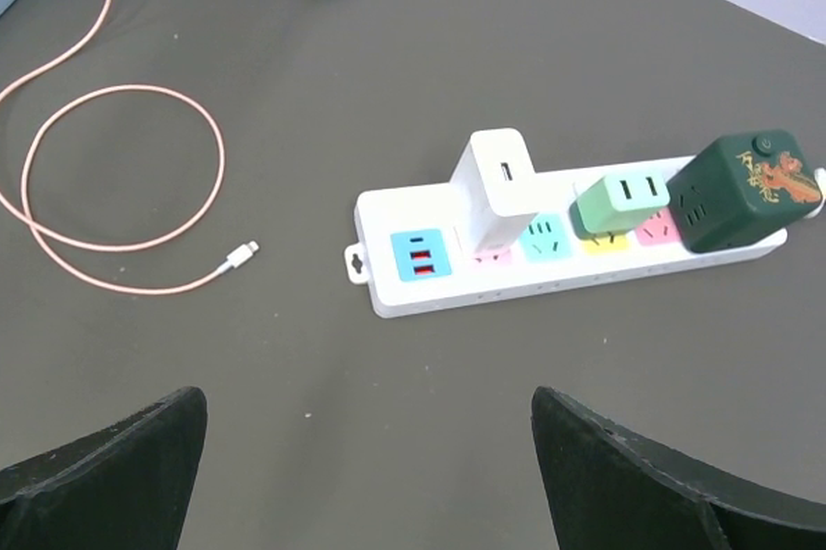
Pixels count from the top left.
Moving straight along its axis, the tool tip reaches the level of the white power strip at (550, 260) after 0.177 meters.
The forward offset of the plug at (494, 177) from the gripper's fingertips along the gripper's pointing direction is 0.174 meters.
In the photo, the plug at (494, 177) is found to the right of the gripper.
